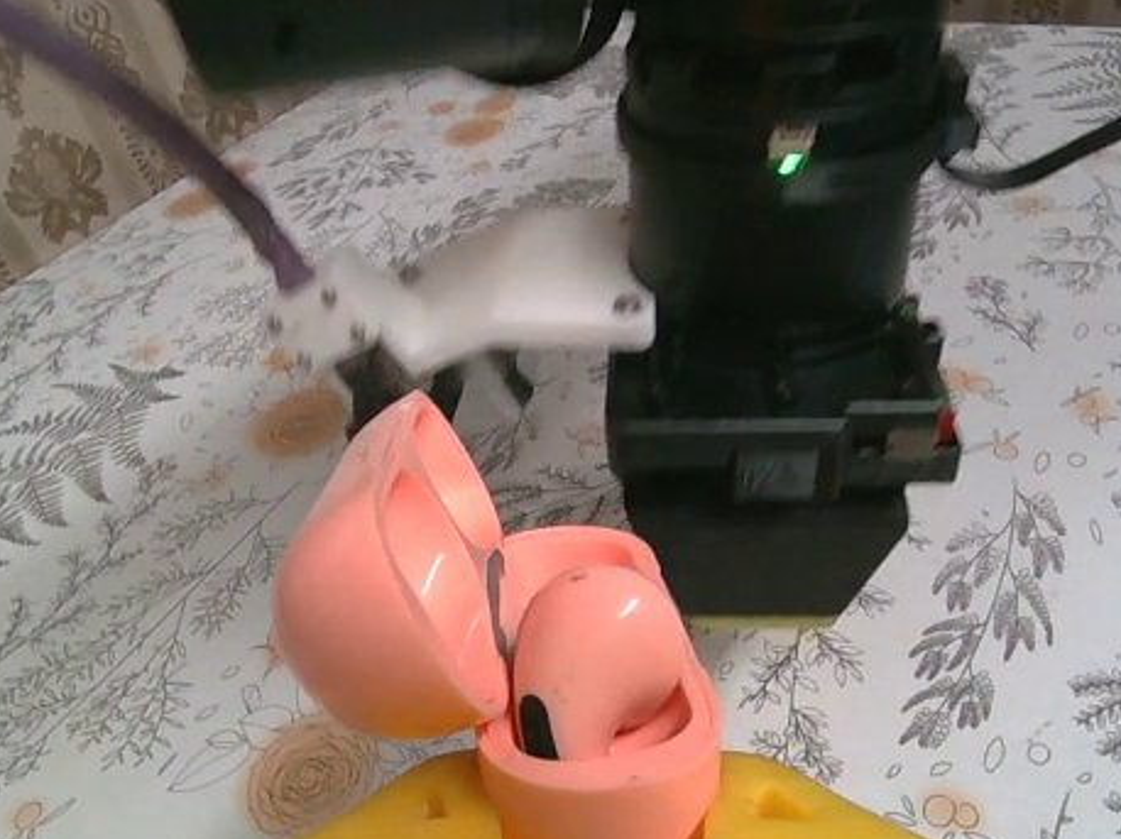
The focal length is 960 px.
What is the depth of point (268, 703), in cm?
30.3
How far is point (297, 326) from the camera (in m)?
0.185
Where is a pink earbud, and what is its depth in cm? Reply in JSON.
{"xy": [603, 651], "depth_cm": 8.0}
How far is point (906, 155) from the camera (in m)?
0.164
